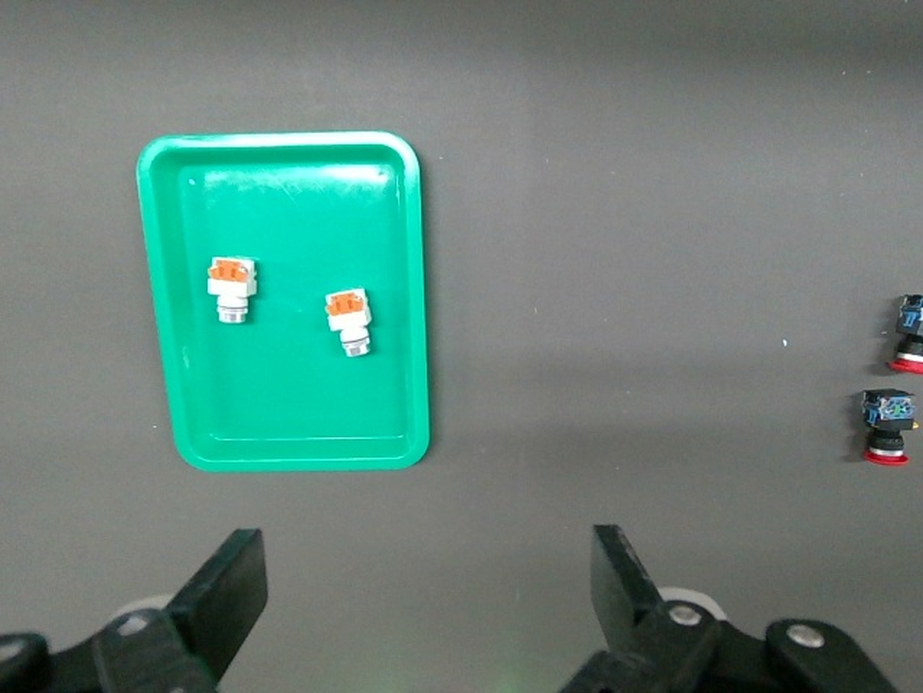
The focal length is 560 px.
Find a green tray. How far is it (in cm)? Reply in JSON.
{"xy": [267, 396], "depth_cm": 59.2}
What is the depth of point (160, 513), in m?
0.625
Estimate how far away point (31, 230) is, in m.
0.555
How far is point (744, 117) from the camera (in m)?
0.528
